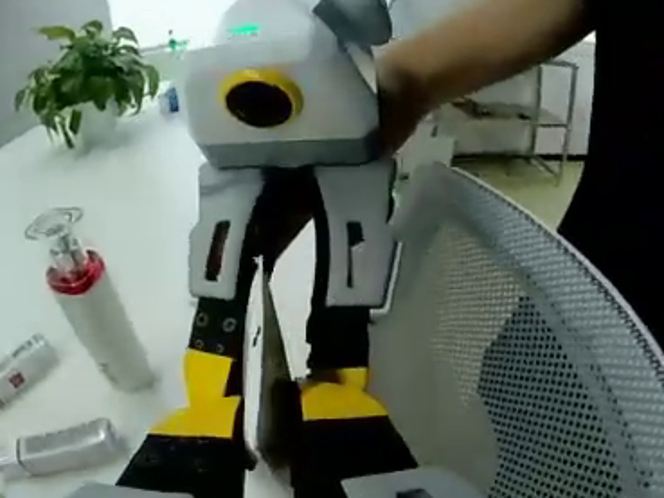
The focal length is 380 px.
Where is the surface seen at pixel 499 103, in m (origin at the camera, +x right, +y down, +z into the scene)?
(1.129, -0.888, 2.176)

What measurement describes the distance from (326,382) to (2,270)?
55.1 cm

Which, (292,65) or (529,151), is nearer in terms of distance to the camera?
(292,65)

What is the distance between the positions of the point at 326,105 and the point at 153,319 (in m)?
0.322

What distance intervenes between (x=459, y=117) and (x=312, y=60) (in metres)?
2.177

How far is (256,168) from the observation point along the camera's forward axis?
0.162 m

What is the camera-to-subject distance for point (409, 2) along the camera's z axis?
77.00 inches

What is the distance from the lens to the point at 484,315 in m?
0.222

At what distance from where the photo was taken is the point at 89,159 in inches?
30.41

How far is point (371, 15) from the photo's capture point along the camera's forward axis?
11.9 centimetres

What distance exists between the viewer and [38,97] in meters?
0.727

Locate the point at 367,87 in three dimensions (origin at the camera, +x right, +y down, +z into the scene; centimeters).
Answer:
(1.5, -5.7, 12.8)

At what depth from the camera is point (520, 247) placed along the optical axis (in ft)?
0.633

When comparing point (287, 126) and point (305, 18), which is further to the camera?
point (287, 126)

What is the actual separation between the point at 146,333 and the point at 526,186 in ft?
7.762

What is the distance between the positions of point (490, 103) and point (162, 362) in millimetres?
2424

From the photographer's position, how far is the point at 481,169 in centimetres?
234.8

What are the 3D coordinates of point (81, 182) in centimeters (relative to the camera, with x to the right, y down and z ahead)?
(-51.1, -13.1, 65.2)

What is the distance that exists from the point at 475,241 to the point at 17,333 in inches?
18.20

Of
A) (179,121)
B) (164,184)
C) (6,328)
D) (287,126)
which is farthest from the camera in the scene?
(179,121)

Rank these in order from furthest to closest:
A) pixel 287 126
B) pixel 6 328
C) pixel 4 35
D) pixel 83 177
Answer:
1. pixel 4 35
2. pixel 83 177
3. pixel 6 328
4. pixel 287 126

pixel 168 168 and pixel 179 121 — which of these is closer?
pixel 168 168

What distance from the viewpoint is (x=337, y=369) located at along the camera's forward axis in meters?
0.132
